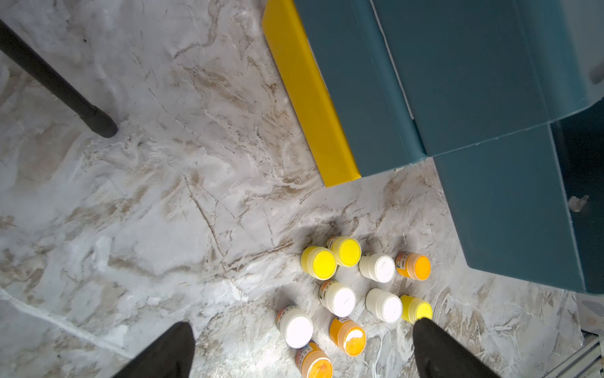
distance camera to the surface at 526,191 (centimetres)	12.1
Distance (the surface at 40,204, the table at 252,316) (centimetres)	21.7
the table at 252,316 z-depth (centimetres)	24.9
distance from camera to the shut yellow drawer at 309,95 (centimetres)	25.1
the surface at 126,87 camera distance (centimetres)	23.4
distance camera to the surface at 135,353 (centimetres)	20.7
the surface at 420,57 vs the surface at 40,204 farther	surface at 40,204
